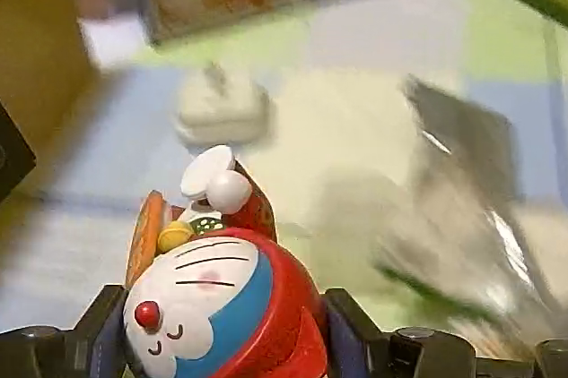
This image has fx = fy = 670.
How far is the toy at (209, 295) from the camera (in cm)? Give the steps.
True size ≈ 3.5 cm
Opposite edges: (124, 330), (297, 261)
Apparent size = √((297 − 124)² + (330 − 261)²) = 186 px
Depth = focal length × true size / apparent size = 670 × 3.5 / 186 = 12.6 cm
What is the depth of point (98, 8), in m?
0.668
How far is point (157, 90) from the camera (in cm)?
56.1
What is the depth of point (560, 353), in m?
0.083
